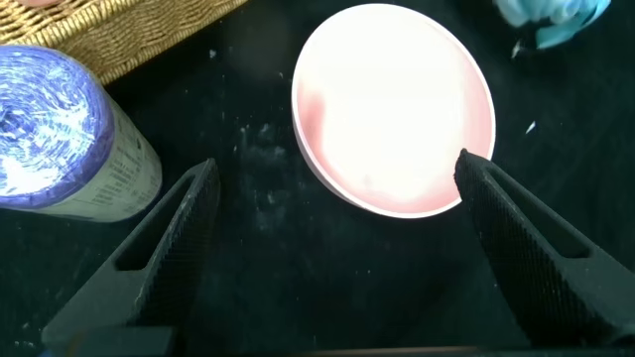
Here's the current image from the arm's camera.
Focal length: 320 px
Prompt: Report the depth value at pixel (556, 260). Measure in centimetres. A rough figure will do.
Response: The camera is 7 cm from pixel (556, 260).

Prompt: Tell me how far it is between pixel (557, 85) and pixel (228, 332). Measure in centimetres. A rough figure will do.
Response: ~42 cm

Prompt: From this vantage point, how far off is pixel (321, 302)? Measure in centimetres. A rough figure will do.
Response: I'd estimate 25 cm.

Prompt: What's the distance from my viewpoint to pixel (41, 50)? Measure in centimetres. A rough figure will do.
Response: The camera is 12 cm from pixel (41, 50).

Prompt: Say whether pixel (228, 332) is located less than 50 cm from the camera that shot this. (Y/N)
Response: Y

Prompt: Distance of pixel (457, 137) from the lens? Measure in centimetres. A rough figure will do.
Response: Pixel (457, 137) sits about 25 cm away.

